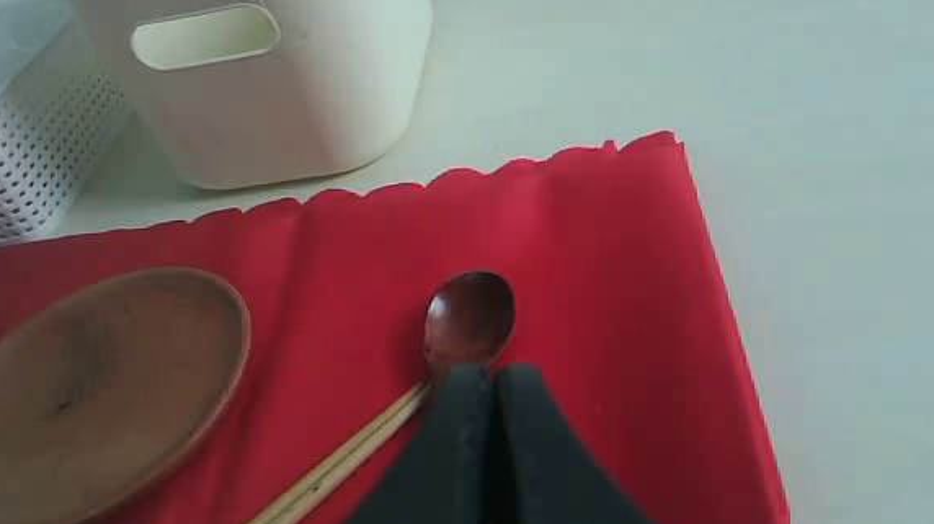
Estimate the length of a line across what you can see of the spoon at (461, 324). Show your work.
Physical size: about 4.0 cm
Edge pixels: (423, 324), (515, 324)
Size in the image = 515 - 423 = 92 px
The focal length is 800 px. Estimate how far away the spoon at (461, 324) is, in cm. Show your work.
Distance = focal length * physical size / size in the image = 800 * 4.0 / 92 = 34.8 cm
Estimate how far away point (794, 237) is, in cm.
36.3
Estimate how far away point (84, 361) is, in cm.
39.1
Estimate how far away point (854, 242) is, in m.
0.353
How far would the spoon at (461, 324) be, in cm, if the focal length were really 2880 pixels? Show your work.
Distance = focal length * physical size / size in the image = 2880 * 4.0 / 92 = 125.2 cm
